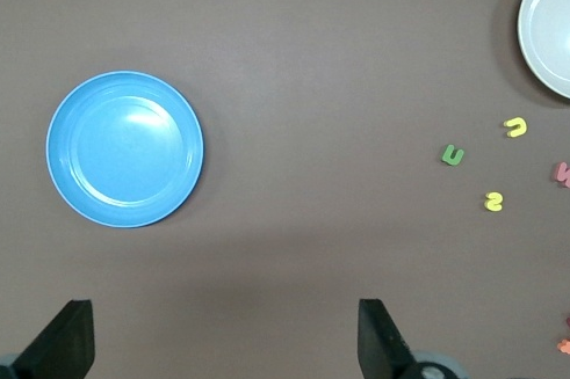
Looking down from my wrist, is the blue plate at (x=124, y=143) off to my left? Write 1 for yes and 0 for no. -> 1
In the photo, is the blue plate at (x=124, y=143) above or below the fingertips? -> above
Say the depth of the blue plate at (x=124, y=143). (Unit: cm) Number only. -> 58.0
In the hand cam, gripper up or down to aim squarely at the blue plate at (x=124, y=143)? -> up
